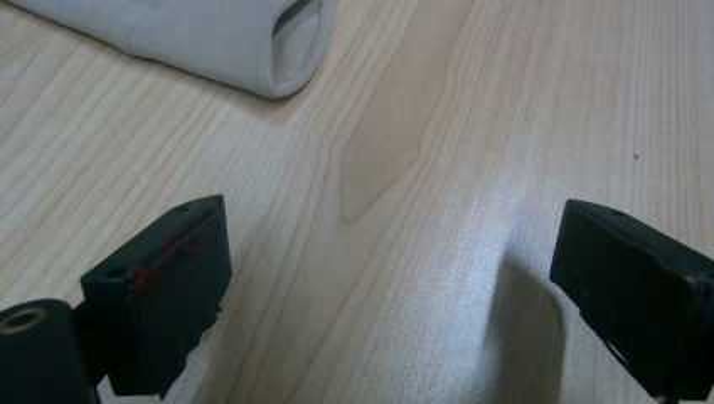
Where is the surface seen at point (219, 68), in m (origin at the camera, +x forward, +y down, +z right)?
(0.118, -0.043, -0.044)

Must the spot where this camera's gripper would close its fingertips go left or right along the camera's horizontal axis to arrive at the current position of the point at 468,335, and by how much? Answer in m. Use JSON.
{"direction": "right", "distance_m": 0.018}

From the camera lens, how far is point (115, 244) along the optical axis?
9.8 centimetres

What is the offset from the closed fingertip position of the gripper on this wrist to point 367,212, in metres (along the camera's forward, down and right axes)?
(-0.006, -0.003, -0.007)

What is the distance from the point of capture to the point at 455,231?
10.5 cm

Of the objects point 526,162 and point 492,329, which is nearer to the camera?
point 492,329

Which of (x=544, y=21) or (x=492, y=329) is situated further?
(x=544, y=21)

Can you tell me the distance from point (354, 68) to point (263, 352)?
9.9 centimetres

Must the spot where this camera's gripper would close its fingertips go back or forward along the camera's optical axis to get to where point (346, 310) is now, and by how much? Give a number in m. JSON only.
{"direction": "back", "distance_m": 0.019}

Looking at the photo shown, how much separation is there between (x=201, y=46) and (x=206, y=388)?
0.102 metres

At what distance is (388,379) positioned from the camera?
86mm

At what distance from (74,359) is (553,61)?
16.4cm

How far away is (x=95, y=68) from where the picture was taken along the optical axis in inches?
4.99

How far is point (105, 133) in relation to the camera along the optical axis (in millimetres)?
115

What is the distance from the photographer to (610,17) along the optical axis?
153 millimetres

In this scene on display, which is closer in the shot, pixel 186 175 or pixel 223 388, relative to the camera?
pixel 223 388

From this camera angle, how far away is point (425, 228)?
0.105m

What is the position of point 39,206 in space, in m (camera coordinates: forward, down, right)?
(0.102, 0.001, -0.089)

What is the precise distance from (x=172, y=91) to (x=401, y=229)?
0.296 feet

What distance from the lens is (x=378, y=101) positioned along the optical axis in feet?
0.413

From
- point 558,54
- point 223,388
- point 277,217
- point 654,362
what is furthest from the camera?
point 558,54

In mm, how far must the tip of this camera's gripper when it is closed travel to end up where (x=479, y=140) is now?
41

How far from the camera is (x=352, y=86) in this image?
0.129 meters

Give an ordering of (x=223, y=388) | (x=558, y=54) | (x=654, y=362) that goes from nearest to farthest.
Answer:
1. (x=654, y=362)
2. (x=223, y=388)
3. (x=558, y=54)

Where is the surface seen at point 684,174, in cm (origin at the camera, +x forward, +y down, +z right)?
(11.7, -0.9, 10.7)

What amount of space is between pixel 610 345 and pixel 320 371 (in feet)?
0.202

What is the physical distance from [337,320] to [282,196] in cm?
3.9
